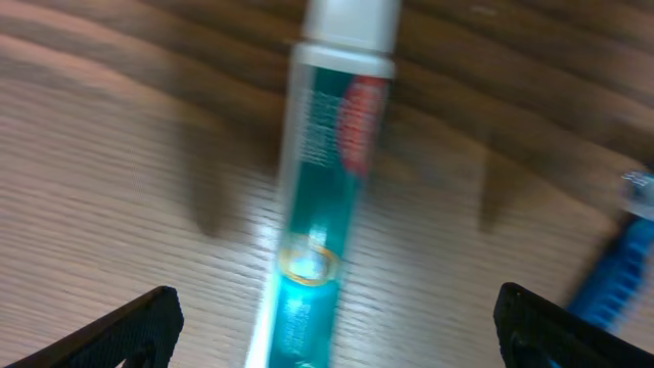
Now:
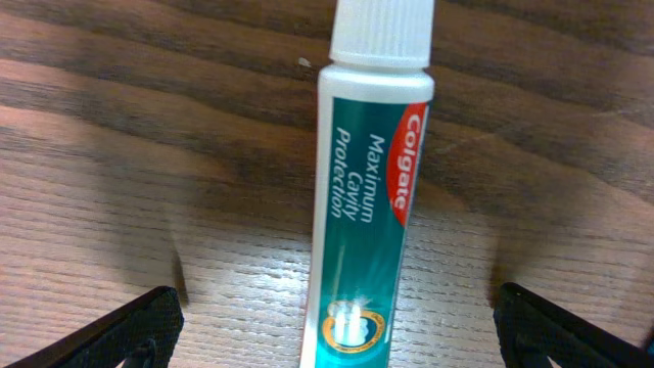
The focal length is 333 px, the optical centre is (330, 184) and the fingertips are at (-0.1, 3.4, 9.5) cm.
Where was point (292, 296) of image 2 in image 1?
[268, 243]
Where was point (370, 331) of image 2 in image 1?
[323, 267]
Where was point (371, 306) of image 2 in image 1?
[326, 244]
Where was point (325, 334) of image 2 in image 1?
[282, 263]
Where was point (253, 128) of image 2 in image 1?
[246, 90]
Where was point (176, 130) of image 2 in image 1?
[183, 85]
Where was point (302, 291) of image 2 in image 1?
[277, 238]
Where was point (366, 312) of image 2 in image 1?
[320, 248]
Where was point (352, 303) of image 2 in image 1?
[308, 237]
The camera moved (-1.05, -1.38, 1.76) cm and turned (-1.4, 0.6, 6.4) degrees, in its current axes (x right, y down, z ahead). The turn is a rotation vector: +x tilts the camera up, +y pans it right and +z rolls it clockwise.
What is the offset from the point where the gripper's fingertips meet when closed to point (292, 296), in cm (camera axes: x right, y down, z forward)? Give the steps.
Match in image 1: (268, 243)
Lens distortion: small
With the camera's turn undone = (268, 243) rotated by (1.4, -0.6, -6.4) degrees = (271, 241)
Shift in y = 241 - 296 = -55 px
Pixels from centre = 241 - 184 = 57 px
Depth = (focal length × move down - pixels from centre × move ahead) / shift = (333 × (-1.38) - 57 × 1.76) / (-55) = (-459.54 - 100.32) / (-55) = -559.86 / (-55) = 10.2 cm
Right of the camera = (x - centre x) × depth / focal length = (292 - 330) × 10.2 / 333 = -1.2 cm
Down from the camera = (y - centre y) × depth / focal length = (296 - 184) × 10.2 / 333 = 3.4 cm
From the fingertips = (right, down, depth) - fingertips = (-1.2, 3.4, 10.2) - (-0.1, 3.4, 9.5) = (-1.1, 0.0, 0.7) cm
Between the fingers? maybe
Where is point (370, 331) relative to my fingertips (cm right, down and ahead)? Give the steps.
Match in image 1: (323, 267)
Lens distortion: small
With the camera's turn undone = (323, 267) rotated by (1.4, -0.6, -6.4) degrees = (328, 259)
Shift in y = 259 - 331 = -72 px
Pixels from centre = 259 - 184 = 75 px
Depth = (focal length × move down - pixels from centre × move ahead) / shift = (333 × (-1.38) - 75 × 1.76) / (-72) = (-459.54 - 132) / (-72) = -591.54 / (-72) = 8.2 cm
Right of the camera = (x - centre x) × depth / focal length = (370 - 330) × 8.2 / 333 = 1.0 cm
Down from the camera = (y - centre y) × depth / focal length = (331 - 184) × 8.2 / 333 = 3.6 cm
From the fingertips = (right, down, depth) - fingertips = (1.0, 3.6, 8.2) - (-0.1, 3.4, 9.5) = (1.1, 0.2, -1.3) cm
Between the fingers? yes
